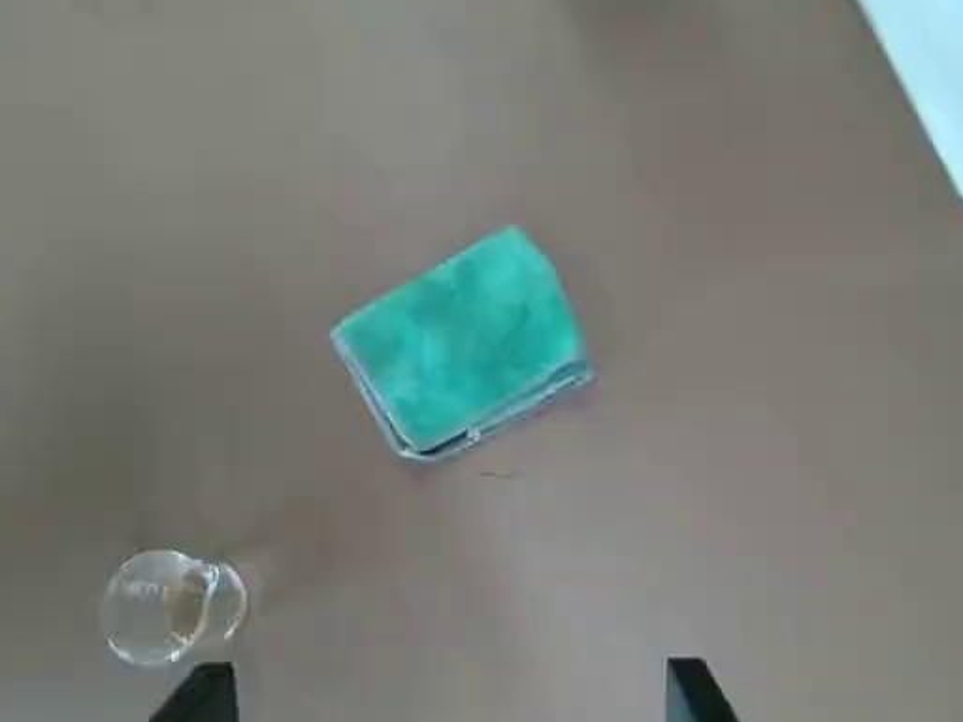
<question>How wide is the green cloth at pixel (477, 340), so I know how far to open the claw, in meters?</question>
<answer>0.148 m</answer>
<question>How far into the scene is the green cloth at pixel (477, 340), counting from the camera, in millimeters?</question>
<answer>485 mm</answer>
